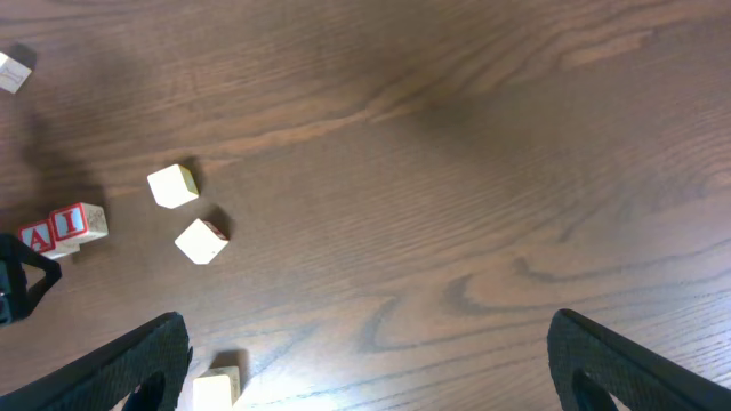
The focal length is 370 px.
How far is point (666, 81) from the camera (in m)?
0.413
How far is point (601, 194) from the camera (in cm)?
38.9
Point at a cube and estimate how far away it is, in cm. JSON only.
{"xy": [171, 182], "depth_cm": 34.7}
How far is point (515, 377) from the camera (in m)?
0.358
